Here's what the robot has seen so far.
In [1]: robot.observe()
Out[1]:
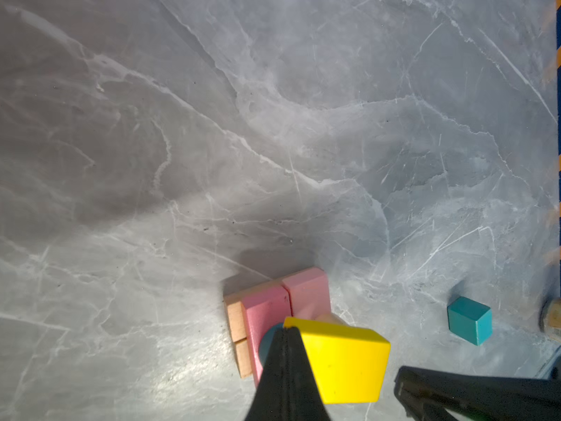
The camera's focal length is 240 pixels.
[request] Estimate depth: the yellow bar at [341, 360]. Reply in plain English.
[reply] Its depth is about 11.4 cm.
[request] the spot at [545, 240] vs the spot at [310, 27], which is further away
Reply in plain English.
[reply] The spot at [545, 240] is more distant.
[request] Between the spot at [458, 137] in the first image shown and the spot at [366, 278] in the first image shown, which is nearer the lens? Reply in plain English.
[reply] The spot at [366, 278] in the first image shown is nearer the lens.
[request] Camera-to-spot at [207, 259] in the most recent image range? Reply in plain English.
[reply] The depth is 15.9 cm.
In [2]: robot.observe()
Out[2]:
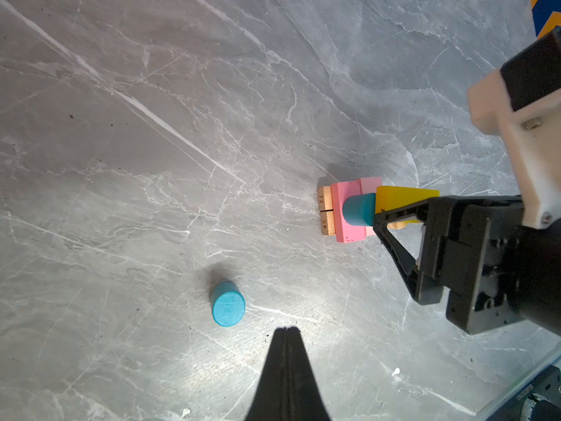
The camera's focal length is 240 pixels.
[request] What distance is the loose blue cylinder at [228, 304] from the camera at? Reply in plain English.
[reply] Somewhere near 20.6 cm.
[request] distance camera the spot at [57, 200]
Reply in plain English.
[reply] I'd estimate 19.5 cm.
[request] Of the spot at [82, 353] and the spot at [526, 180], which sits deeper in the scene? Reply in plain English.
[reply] The spot at [82, 353] is the farther one.
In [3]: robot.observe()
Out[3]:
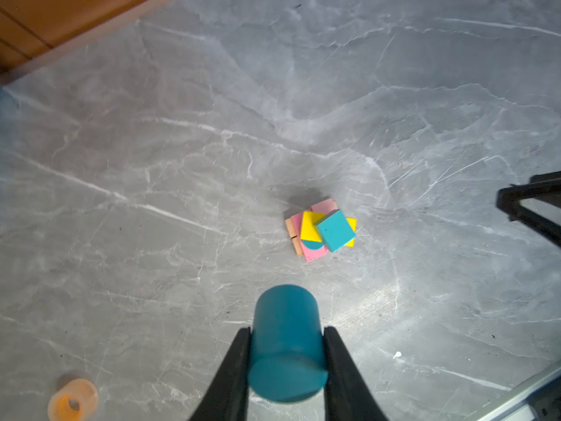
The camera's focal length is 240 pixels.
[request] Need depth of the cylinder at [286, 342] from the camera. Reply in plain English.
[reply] Estimated at 8.1 cm.
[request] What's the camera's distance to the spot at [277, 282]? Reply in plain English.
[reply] 33.8 cm or so.
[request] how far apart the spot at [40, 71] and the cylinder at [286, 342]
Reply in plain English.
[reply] They're about 49.1 cm apart.
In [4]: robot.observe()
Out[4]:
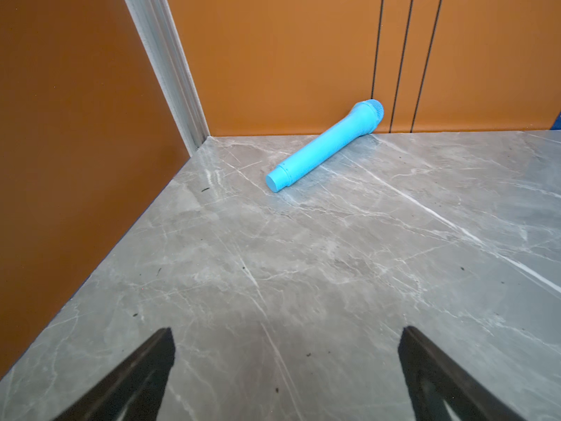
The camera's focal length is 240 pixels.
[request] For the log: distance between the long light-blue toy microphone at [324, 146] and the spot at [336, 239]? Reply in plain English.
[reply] I get 14.1 cm.
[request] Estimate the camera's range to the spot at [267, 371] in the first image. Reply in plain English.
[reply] 7.2 cm from the camera.
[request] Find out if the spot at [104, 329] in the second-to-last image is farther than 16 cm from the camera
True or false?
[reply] true
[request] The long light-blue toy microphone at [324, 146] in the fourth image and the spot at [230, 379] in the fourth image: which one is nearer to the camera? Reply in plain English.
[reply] The spot at [230, 379] in the fourth image sits closer.
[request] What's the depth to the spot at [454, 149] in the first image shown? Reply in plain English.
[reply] Roughly 25.1 cm from the viewpoint.
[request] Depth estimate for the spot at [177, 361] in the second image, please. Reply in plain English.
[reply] Close to 22.0 cm.
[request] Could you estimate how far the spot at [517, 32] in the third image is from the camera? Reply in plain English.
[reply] That's 34.4 cm.
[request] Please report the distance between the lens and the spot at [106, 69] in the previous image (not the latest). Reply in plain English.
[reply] Approximately 34.3 cm.
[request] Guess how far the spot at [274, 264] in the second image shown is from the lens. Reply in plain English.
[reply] 25.1 cm or so.
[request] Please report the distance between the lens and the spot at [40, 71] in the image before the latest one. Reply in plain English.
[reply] It's 34.4 cm away.
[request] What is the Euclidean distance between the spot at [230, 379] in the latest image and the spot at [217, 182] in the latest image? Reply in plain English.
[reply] I'd say 24.2 cm.
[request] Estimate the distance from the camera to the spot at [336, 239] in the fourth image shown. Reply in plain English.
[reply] Roughly 24.7 cm.
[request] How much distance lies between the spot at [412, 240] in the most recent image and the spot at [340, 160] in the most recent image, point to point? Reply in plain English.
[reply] Roughly 15.9 cm in a straight line.
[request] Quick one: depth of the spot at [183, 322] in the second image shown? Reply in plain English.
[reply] 22.2 cm, roughly.
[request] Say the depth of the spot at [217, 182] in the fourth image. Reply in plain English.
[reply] The depth is 35.2 cm.
